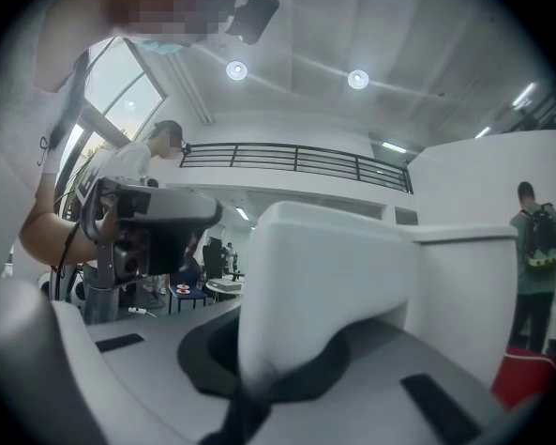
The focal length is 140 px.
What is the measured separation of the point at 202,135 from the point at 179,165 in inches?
39.51

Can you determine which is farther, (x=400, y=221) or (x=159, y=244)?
(x=400, y=221)

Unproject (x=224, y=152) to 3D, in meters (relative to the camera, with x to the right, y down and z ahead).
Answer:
(-1.241, -1.642, 3.017)

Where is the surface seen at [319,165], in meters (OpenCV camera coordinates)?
(0.874, -1.206, 2.844)

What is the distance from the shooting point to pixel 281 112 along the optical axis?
123.14 inches

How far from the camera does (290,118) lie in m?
3.08

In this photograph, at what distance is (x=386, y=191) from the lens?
98.29 inches

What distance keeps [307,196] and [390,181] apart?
6.599ft

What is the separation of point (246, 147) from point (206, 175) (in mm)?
1080

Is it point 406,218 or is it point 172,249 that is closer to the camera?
point 172,249

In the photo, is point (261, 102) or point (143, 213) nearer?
point (143, 213)

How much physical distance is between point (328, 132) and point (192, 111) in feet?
11.52

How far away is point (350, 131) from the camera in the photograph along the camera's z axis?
2967 millimetres

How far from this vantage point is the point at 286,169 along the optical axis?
9.383 feet

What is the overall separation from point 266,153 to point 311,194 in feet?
4.47

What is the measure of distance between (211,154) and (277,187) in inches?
73.41

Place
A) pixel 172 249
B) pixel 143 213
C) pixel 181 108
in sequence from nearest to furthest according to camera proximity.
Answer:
pixel 143 213, pixel 172 249, pixel 181 108

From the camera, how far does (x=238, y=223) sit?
16.183ft

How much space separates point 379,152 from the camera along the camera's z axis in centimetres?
300.4

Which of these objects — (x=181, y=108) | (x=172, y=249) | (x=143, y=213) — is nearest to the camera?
(x=143, y=213)

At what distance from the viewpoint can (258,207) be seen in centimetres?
387.3

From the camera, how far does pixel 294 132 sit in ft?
9.86

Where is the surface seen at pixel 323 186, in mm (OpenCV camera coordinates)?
(880, -696, 2616)
